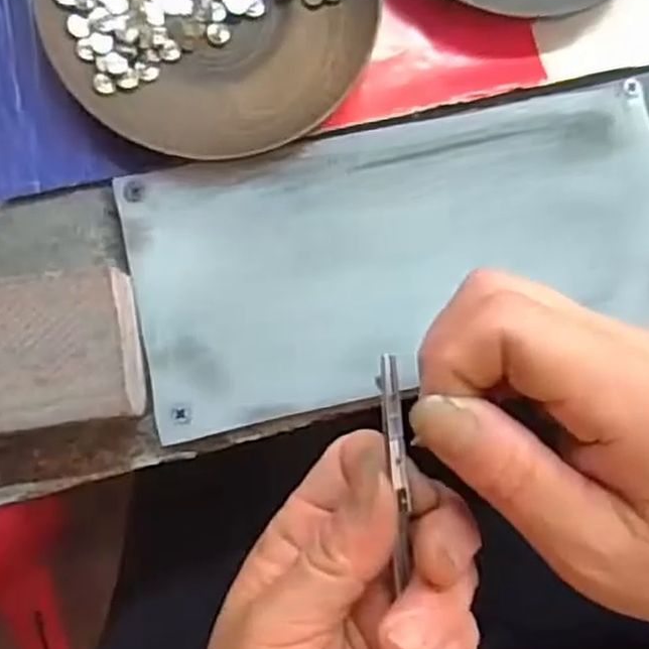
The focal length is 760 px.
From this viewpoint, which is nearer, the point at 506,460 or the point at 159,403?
the point at 506,460

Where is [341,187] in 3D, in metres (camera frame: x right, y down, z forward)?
(0.006, -0.048, 0.271)

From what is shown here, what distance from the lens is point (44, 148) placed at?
27.2cm

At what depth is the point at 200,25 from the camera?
274 mm

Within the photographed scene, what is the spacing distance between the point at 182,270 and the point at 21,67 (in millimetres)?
95

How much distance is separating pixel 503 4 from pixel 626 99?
0.057 meters

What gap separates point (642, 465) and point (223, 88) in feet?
0.614

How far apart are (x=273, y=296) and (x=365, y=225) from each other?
0.042 m

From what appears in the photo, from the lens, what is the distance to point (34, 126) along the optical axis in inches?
10.75

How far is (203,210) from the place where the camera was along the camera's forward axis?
0.265 m

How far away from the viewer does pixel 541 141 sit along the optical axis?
281 mm

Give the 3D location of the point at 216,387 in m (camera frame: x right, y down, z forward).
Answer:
(-0.037, 0.022, 0.262)

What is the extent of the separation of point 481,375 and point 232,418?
0.333 ft

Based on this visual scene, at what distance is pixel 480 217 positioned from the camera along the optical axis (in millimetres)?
278

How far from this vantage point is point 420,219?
27.5 centimetres

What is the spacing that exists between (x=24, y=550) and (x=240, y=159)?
2.166 feet

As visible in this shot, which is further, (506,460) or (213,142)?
(213,142)

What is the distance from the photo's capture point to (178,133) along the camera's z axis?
10.46 inches

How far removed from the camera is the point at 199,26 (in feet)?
0.899

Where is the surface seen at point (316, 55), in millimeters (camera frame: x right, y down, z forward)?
(-3, -96, 276)
